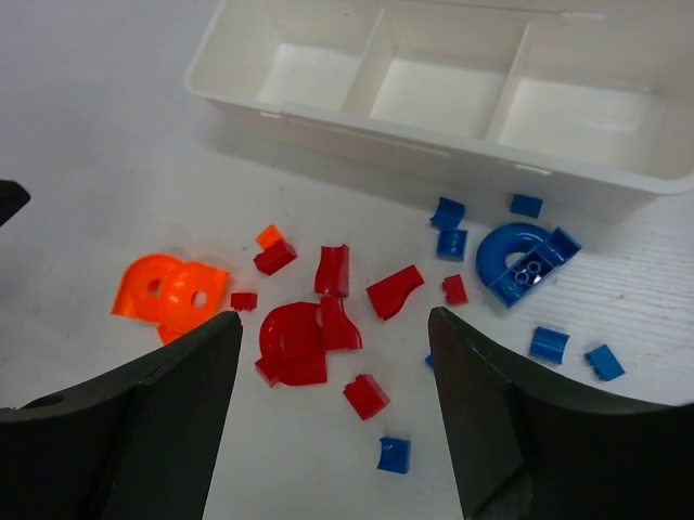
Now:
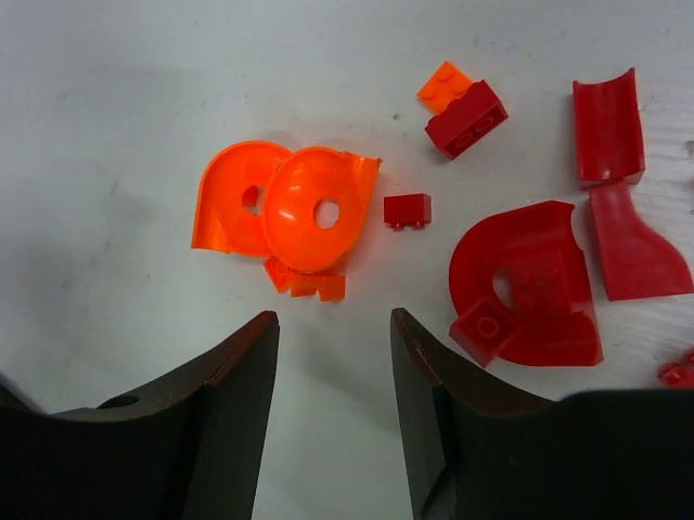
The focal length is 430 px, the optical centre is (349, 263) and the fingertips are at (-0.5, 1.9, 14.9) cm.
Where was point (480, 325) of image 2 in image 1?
[269, 364]
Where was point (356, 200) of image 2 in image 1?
[214, 293]
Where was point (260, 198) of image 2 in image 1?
[159, 287]
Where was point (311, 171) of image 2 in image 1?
[192, 275]
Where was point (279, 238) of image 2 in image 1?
[168, 312]
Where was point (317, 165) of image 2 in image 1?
[195, 272]
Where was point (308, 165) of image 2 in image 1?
[190, 271]
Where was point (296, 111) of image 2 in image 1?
[189, 236]
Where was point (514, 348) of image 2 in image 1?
[286, 376]
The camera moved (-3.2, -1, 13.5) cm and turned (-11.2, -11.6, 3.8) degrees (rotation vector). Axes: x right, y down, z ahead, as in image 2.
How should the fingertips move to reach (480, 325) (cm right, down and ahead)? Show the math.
Same point in image 1: (269, 364)
Lens distortion: small
Corrected for the turn = (269, 364) rotated by (11.2, 11.6, -3.8) degrees = (362, 279)
Parallax in x = 362 - 480 = -118 px
Pixels from centre = 362 - 349 = 13 px
Depth = (focal length * move right - pixels from centre * move ahead) / parallax = (430 * (-3.2) - 13 * 13.5) / (-118) = (-1376 - 175.5) / (-118) = -1551.5 / (-118) = 13.1 cm
Right of the camera = (x - centre x) * depth / focal length = (480 - 349) * 13.1 / 430 = 4.0 cm
Down from the camera = (y - centre y) * depth / focal length = (325 - 263) * 13.1 / 430 = 1.9 cm
From the fingertips = (right, down, depth) - fingertips = (4.0, 1.9, 13.1) - (-0.5, 1.9, 14.9) = (4.5, 0.0, -1.8) cm
Between the fingers? maybe
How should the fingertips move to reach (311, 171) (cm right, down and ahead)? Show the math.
Same point in image 1: (192, 275)
Lens distortion: small
Corrected for the turn = (192, 275) rotated by (11.2, 11.6, -3.8) degrees = (282, 199)
Parallax in x = 282 - 311 = -29 px
Pixels from centre = 282 - 349 = -67 px
Depth = (focal length * move right - pixels from centre * move ahead) / parallax = (430 * (-3.2) - (-67) * 13.5) / (-29) = (-1376 - (-904.5)) / (-29) = -471.5 / (-29) = 16.3 cm
Right of the camera = (x - centre x) * depth / focal length = (311 - 349) * 16.3 / 430 = -1.4 cm
Down from the camera = (y - centre y) * depth / focal length = (171 - 263) * 16.3 / 430 = -3.5 cm
From the fingertips = (right, down, depth) - fingertips = (-1.4, -3.5, 16.3) - (-0.5, 1.9, 14.9) = (-0.9, -5.4, 1.4) cm
Between the fingers? no
